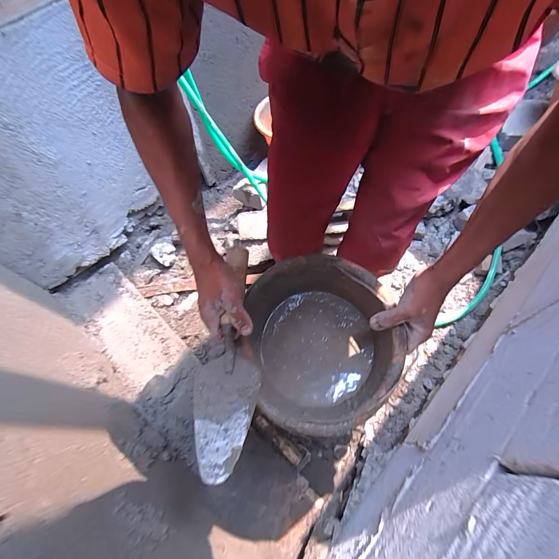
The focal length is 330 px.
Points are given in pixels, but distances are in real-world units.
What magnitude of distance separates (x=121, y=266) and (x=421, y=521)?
3.540 feet

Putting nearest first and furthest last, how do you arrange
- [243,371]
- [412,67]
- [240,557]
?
[412,67]
[243,371]
[240,557]

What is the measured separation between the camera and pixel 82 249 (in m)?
0.994

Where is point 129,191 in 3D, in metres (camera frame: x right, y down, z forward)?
(-0.462, -0.270, 1.004)

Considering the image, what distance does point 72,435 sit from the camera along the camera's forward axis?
18.98 inches

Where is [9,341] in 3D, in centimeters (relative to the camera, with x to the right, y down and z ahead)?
(-46.2, 10.6, 56.0)

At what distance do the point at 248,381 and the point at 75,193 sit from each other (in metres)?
0.756

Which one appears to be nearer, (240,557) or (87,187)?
(240,557)

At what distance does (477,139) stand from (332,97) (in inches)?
8.22

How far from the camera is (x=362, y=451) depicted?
790 mm

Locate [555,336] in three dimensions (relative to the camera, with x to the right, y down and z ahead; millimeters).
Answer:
(332, 69, 393)

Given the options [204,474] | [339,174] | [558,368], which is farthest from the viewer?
[339,174]

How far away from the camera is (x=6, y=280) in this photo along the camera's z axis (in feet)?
2.804

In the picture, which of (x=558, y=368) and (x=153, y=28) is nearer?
(x=153, y=28)

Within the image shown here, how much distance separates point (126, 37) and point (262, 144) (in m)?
1.058

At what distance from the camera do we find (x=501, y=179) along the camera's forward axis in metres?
0.387

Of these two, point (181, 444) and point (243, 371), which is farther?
point (181, 444)

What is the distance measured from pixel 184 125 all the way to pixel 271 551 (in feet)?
2.752

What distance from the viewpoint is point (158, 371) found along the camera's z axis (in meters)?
0.911

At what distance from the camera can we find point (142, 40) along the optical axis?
0.899 feet

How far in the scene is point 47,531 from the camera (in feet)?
1.032

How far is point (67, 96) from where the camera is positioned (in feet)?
2.415

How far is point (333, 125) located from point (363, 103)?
5.0cm
